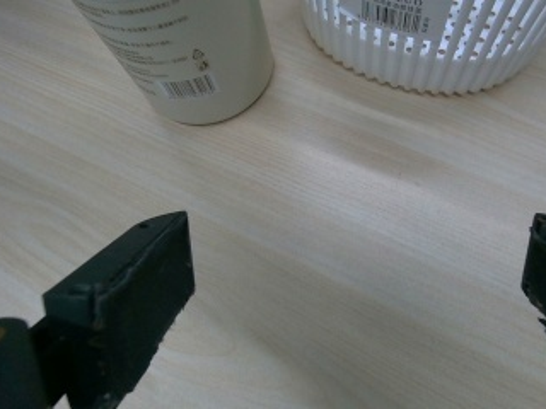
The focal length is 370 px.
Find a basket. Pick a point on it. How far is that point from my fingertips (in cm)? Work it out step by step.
Where the fingertips would meet: pixel (354, 225), depth ~ 11.2 cm
Basket: pixel (437, 46), depth ~ 17.3 cm
Forward = object depth - fingertip depth = 17.3 - 11.2 = 6.1 cm
Right of the fingertips ~ 4.4 cm
Down from the fingertips ~ -8.0 cm
Straight-line distance = sqrt(forward**2 + right**2 + down**2) = sqrt(6.1**2 + 4.4**2 + (-8.0)**2) = 11.0 cm
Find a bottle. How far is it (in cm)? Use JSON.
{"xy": [188, 46], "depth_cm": 15.9}
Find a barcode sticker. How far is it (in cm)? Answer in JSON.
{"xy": [198, 87], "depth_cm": 18.1}
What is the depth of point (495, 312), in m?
0.164
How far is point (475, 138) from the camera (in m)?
0.199
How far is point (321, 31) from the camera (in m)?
0.206
